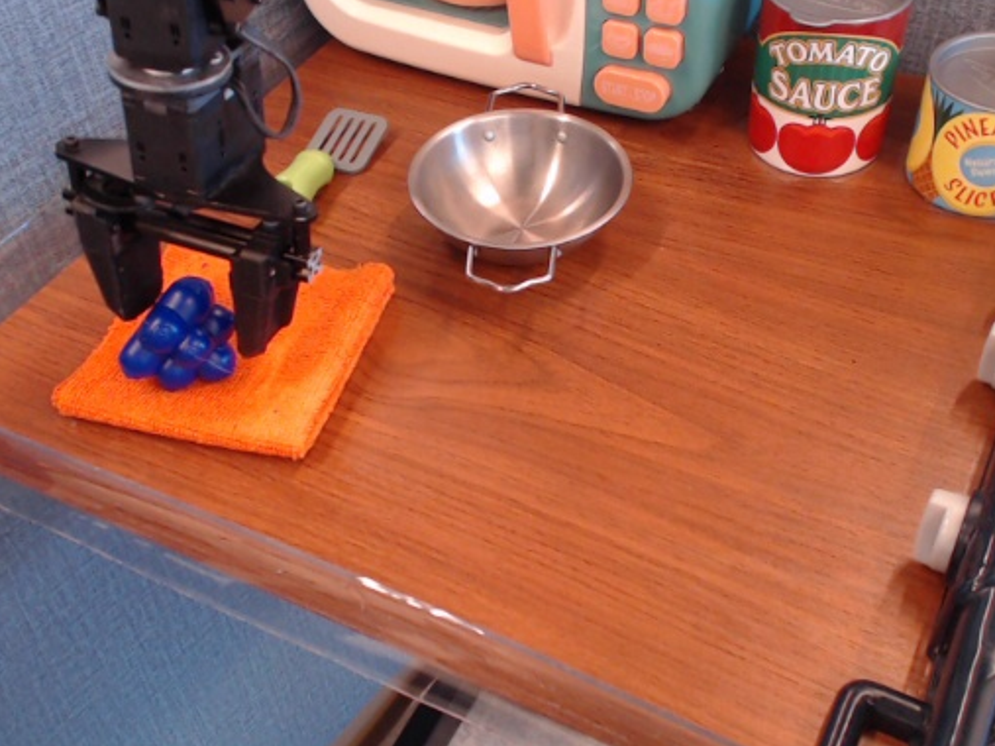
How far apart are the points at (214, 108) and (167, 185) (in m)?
0.033
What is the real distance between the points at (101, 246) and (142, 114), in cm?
6.3
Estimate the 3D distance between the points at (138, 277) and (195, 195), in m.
0.068
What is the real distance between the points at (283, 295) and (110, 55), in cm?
10.7
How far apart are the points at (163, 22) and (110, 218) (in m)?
0.090
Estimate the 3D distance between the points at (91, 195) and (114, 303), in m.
0.044
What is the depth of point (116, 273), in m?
0.453
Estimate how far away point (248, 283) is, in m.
0.428
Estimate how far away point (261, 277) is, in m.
0.424
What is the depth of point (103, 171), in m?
0.428
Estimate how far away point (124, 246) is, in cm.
45.8
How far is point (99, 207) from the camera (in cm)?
43.7
